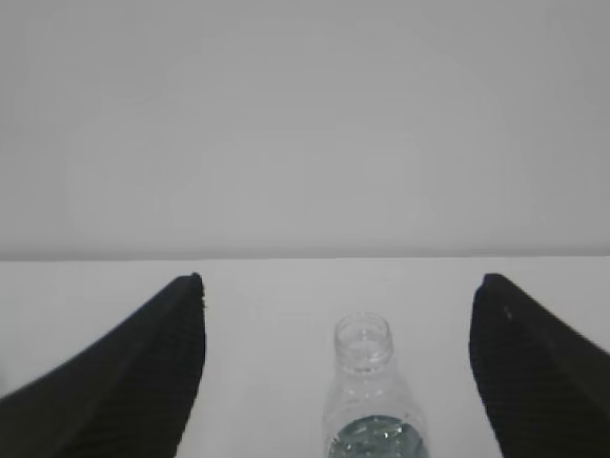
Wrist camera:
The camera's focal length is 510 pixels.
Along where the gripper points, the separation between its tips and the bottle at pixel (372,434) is 10.8 centimetres.
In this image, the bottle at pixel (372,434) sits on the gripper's right.
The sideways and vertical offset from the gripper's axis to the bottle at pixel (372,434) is 2.3 centimetres to the right and 17.5 centimetres down.
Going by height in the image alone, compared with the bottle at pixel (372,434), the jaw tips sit higher.
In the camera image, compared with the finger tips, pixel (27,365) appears lower.
